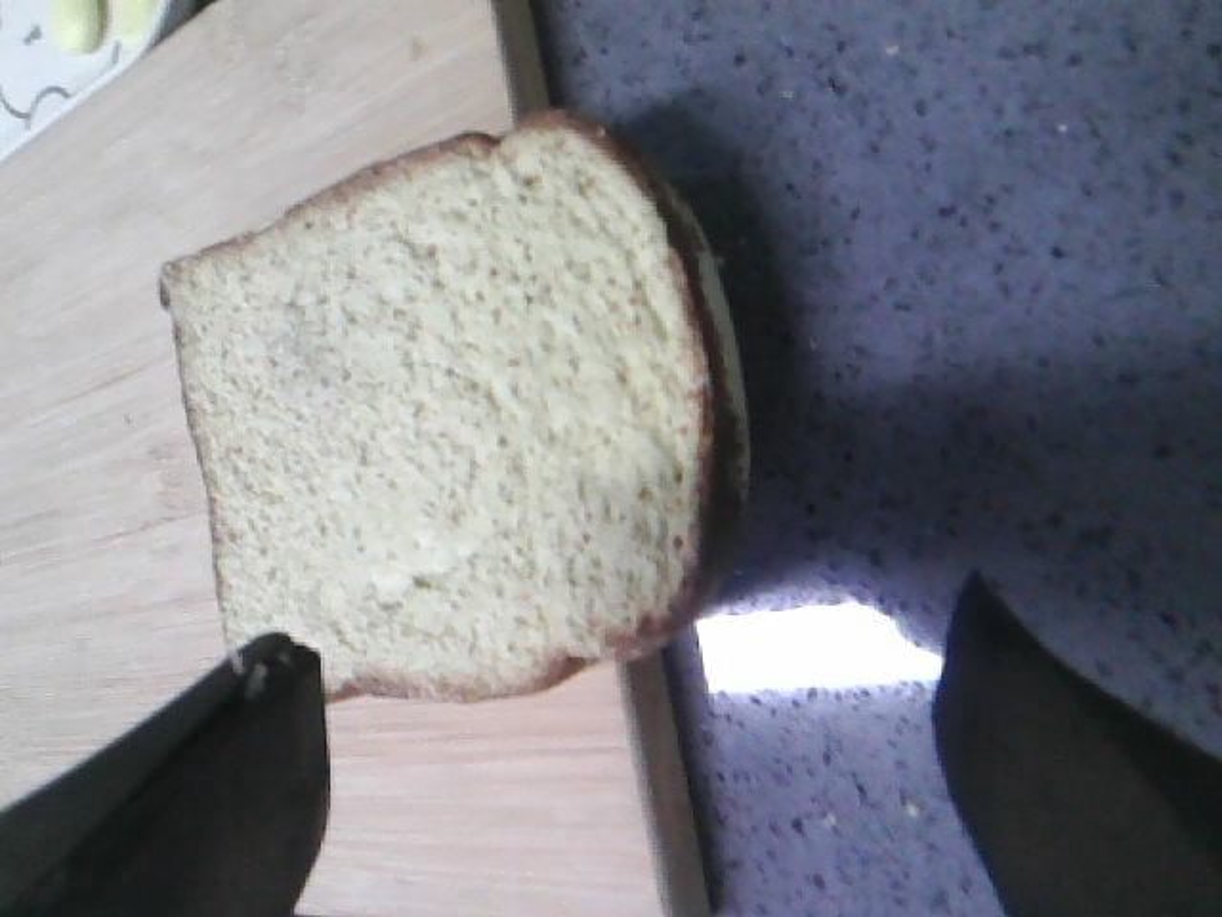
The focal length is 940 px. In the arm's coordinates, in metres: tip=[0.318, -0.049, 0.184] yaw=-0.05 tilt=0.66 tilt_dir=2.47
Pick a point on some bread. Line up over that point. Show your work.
Bread: at (464, 390)
Going straight down, the gripper lands at: (844, 599)
Offset right in the image ≈ -0.063 m
Offset up in the image ≈ 0.043 m
Image right, in the arm's axes = (cos(yaw), sin(yaw)) = (cos(-0.05), sin(-0.05)) = (0.999, -0.050)
Image up, in the arm's axes = (-sin(yaw), cos(yaw)) = (0.050, 0.999)
Move = offset right · image right + offset up · image up = -0.063 · (0.999, -0.050) + 0.043 · (0.050, 0.999) = (-0.061, 0.046) m
Target = tip + move = (0.318, -0.049) + (-0.061, 0.046) = (0.257, -0.003) m
Distance to move = √((-0.061)² + 0.046²) = 0.076 m
Lined up already (within 0.02 m)? 0.076 ≥ 0.02, so no
